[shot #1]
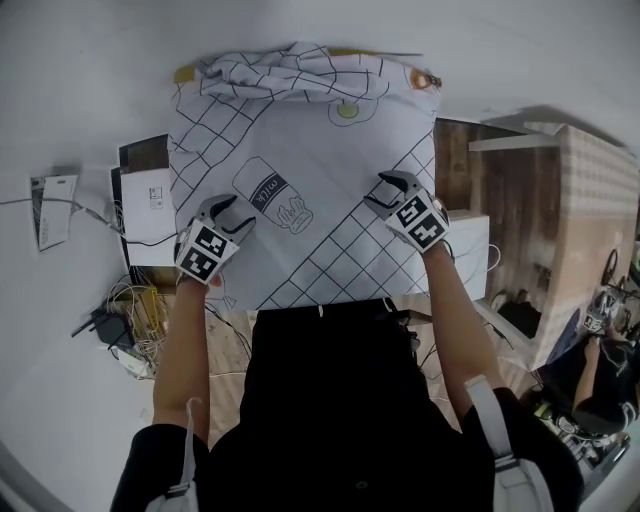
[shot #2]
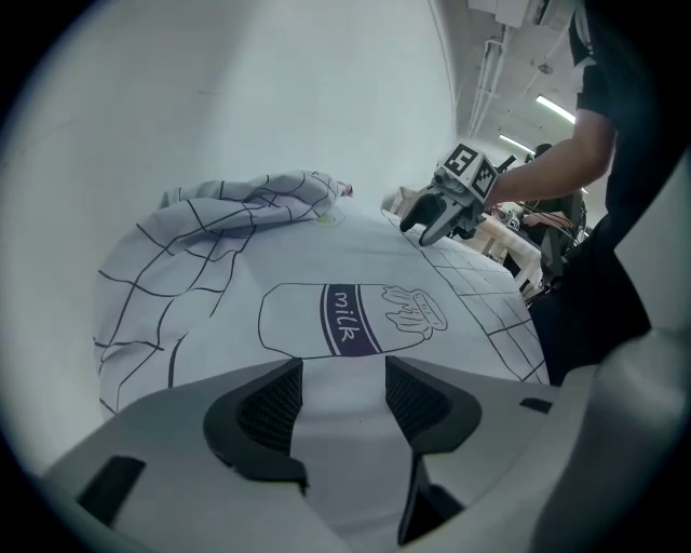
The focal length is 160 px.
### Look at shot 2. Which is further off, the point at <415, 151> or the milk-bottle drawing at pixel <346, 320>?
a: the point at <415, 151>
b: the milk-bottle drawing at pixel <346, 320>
a: the point at <415, 151>

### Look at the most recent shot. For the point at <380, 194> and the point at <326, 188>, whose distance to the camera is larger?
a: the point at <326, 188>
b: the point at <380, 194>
b: the point at <380, 194>

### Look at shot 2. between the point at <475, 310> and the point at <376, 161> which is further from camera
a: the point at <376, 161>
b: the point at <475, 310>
a: the point at <376, 161>

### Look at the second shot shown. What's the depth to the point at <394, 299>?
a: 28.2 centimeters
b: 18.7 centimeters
b: 18.7 centimeters

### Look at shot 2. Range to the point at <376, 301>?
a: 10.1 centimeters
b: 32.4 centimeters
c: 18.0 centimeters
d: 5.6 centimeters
c: 18.0 centimeters

